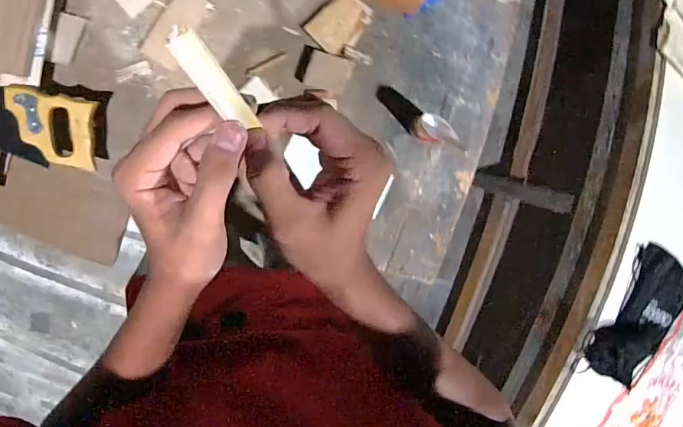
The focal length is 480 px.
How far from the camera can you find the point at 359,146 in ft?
0.876

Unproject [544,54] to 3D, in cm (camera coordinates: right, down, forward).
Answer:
(70.3, -49.2, 142.7)

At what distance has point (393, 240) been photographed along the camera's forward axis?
734mm

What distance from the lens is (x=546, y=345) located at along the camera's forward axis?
41.03 inches

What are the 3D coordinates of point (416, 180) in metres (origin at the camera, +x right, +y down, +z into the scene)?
(0.117, -0.048, 0.727)

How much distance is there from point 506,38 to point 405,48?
0.192 m

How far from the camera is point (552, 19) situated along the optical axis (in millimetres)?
1403

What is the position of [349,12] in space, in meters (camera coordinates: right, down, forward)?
(0.019, -0.291, 0.653)

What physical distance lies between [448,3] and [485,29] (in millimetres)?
79

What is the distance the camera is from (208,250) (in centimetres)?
26.6

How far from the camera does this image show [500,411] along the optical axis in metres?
0.383

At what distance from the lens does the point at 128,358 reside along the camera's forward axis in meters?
0.313

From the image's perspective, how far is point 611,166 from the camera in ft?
3.301

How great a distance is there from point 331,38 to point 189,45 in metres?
0.489

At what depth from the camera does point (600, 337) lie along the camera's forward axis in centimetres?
95.6
